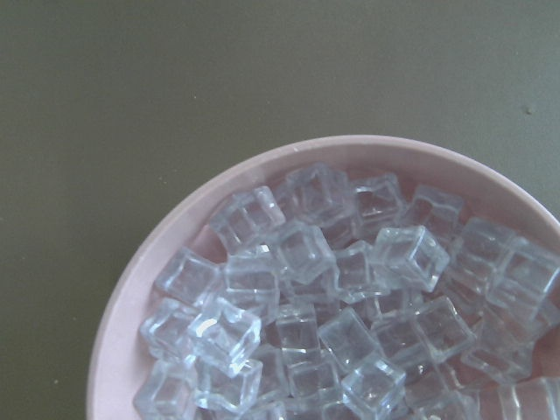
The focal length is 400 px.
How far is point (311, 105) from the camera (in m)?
0.248
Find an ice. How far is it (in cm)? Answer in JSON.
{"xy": [224, 332], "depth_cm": 18.3}
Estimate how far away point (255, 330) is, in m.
0.185
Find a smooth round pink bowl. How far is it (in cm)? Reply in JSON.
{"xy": [121, 362], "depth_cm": 16.8}
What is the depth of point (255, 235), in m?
0.181
